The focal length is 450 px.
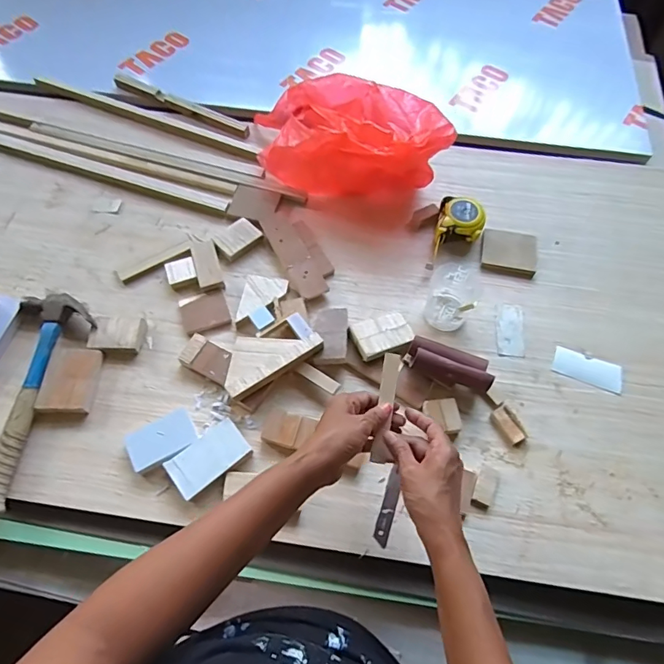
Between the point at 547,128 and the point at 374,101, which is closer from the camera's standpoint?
the point at 374,101

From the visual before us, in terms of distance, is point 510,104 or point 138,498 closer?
point 138,498

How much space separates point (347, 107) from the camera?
0.71 meters

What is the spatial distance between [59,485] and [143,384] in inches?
5.75

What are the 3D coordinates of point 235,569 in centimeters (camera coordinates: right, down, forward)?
(-7.9, 19.5, 36.8)

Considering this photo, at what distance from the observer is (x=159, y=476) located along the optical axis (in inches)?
21.07

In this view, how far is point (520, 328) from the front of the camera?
0.63 m

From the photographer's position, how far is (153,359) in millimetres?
608

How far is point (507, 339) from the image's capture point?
24.72 inches

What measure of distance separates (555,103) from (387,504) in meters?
2.23

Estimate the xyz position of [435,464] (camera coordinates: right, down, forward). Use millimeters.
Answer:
(96, 123, 416)

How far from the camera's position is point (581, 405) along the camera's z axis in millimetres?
584

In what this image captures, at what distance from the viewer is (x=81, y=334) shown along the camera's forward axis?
0.60m

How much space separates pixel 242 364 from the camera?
57.5 centimetres

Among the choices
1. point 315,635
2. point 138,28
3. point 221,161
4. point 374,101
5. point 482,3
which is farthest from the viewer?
point 482,3

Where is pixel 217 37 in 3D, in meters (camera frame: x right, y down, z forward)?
(-0.277, -0.713, 1.087)

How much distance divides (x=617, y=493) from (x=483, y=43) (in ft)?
6.42

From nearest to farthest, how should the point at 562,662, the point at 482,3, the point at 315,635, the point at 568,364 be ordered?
the point at 315,635 < the point at 562,662 < the point at 568,364 < the point at 482,3

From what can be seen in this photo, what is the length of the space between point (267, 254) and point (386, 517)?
1.328ft

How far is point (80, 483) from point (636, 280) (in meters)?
0.80

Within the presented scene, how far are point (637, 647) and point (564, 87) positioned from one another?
221.8 centimetres

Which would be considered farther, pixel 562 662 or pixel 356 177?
pixel 356 177

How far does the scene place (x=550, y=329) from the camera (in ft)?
2.07
